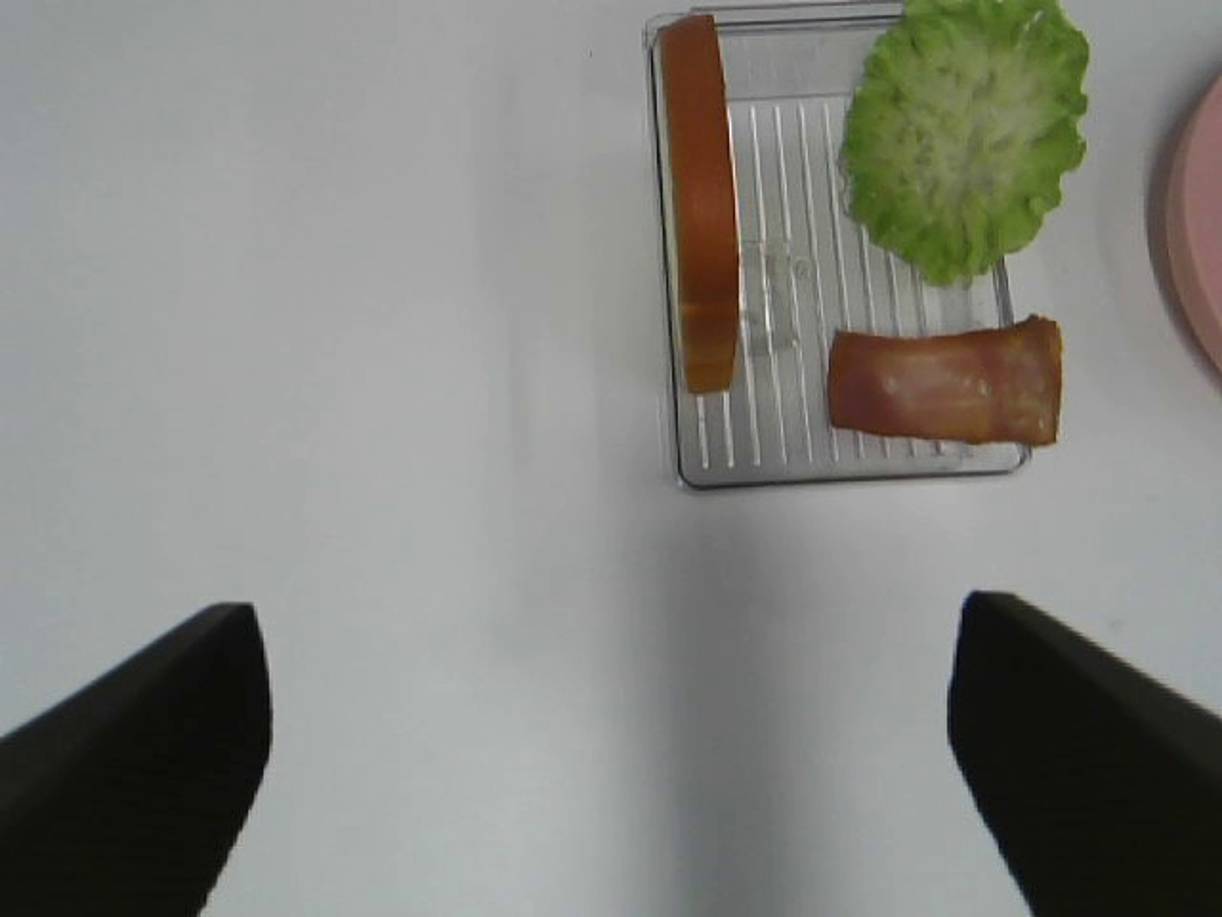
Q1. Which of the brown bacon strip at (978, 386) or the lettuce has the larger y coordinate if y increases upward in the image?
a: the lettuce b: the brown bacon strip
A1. a

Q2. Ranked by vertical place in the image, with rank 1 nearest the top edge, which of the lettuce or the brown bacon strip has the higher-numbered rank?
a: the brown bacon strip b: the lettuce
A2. a

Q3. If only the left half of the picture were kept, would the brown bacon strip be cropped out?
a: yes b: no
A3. a

